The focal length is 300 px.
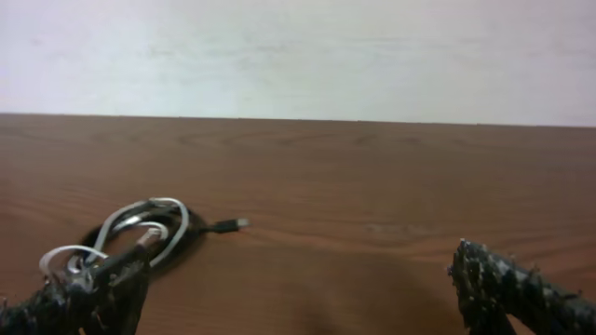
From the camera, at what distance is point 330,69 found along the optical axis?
1.868 ft

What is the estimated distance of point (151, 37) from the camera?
1.973 ft

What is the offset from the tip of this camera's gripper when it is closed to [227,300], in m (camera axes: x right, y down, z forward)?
(-0.062, 0.090, 0.184)

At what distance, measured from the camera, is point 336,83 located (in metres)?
0.581

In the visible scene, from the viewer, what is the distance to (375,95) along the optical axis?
579mm

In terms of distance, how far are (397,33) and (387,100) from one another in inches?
4.65

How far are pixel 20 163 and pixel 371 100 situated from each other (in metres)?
0.651

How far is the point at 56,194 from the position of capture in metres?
0.444

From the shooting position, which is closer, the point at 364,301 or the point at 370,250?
the point at 364,301

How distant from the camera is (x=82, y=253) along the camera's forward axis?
12.86 inches

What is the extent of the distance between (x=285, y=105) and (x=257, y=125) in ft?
0.231

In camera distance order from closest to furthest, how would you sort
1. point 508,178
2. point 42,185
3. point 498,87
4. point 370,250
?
1. point 370,250
2. point 508,178
3. point 42,185
4. point 498,87

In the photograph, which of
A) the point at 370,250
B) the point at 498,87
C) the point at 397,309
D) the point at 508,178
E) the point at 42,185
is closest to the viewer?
the point at 397,309

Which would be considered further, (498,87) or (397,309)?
(498,87)

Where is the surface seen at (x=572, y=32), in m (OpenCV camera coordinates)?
(0.437, -0.212, 0.473)

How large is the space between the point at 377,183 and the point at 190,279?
0.869ft

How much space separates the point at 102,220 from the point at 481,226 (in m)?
0.462

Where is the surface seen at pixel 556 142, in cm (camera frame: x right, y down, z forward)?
(42.5, -3.8, 48.7)

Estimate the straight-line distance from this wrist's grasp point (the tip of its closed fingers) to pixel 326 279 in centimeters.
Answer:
21.3

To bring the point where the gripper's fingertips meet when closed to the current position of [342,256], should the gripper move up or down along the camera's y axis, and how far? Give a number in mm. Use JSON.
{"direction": "down", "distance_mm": 59}

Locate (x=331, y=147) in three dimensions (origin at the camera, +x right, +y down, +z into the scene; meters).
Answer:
(0.063, -0.032, 0.519)

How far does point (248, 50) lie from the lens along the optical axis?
0.579 meters

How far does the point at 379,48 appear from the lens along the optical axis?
0.535 meters

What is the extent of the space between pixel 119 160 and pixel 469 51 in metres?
0.632

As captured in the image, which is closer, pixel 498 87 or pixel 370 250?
pixel 370 250

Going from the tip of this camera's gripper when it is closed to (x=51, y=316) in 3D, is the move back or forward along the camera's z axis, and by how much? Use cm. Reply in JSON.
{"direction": "back", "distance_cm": 3.5}

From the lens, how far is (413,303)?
0.264 meters
